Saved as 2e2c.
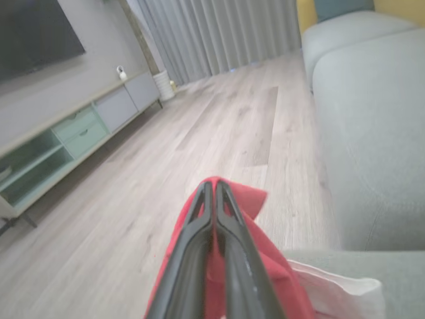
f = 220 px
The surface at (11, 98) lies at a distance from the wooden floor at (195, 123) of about 1.4 metres.
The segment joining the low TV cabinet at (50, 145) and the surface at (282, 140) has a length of 1.7 metres.
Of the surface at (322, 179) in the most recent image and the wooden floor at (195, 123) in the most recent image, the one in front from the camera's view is the surface at (322, 179) in the most recent image.
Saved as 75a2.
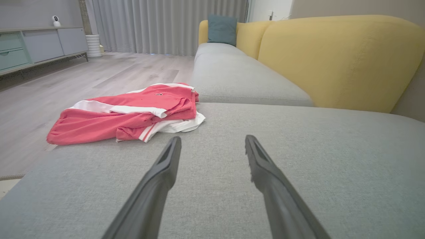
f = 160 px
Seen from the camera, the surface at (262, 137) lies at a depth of 0.3 metres.
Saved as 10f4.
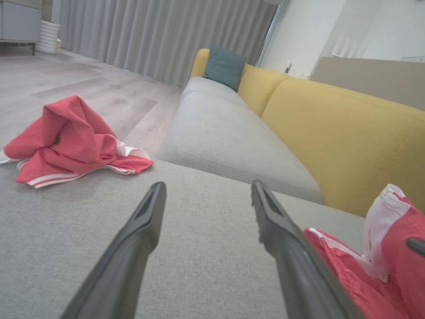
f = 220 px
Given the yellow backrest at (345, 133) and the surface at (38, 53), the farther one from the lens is the surface at (38, 53).
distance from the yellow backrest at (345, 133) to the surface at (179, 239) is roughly 0.8 metres
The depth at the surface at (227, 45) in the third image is 3.4 metres.
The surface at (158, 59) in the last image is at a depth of 3.4 metres.
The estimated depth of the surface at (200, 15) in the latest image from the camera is 3.2 metres.
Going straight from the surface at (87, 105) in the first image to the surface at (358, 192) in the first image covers 2.0 metres.
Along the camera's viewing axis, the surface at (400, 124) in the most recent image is 0.6 metres out.
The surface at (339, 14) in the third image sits 1.6 metres from the camera.
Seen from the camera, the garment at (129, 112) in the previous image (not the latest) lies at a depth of 0.3 metres.
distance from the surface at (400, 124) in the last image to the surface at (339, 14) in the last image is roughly 1.5 metres
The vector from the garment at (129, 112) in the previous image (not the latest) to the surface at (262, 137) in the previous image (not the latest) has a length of 0.3 metres.
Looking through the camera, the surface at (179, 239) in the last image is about 0.3 metres away.
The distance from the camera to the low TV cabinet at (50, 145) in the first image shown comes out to 1.7 metres.
